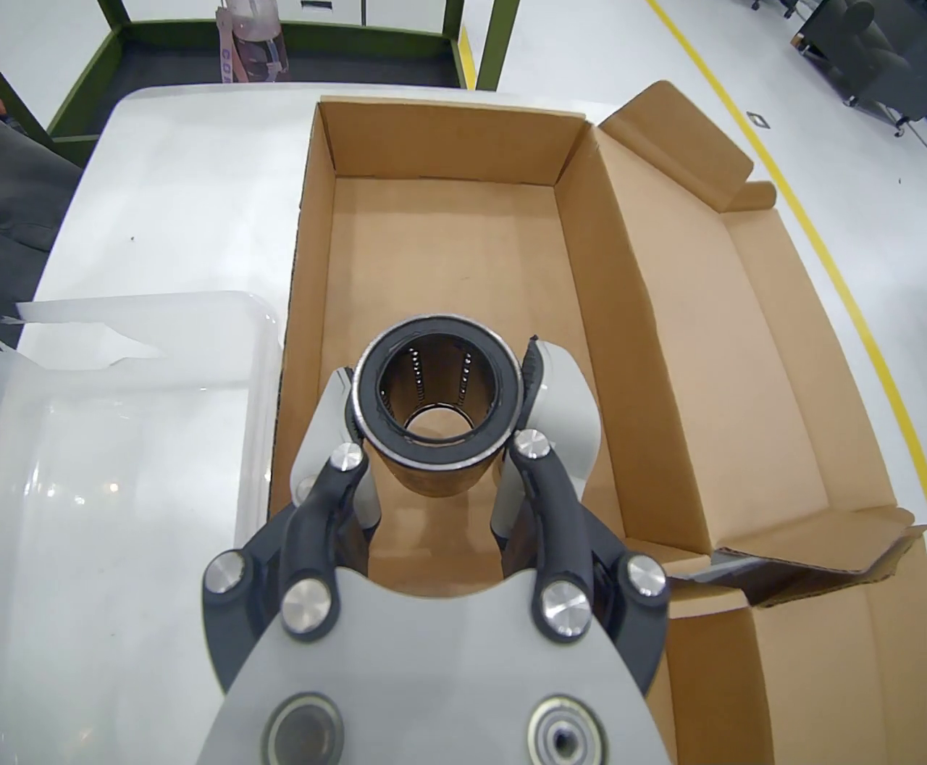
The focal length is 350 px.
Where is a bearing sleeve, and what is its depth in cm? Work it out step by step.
Position in the image: (442, 449)
Edges: (375, 450), (507, 346)
Apparent size = sqrt((507 - 375)^2 + (450 - 346)^2) = 168 px
Actual size ≈ 5.1 cm
Distance from the camera = focal length * actual size / apparent size = 350 * 5.1 / 168 = 10.6 cm
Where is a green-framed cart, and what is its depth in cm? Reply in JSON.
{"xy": [361, 40], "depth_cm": 64.4}
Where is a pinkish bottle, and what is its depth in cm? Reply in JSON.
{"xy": [250, 48], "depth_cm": 51.8}
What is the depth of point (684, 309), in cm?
23.0
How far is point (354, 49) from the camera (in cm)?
65.3
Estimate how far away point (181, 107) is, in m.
0.32
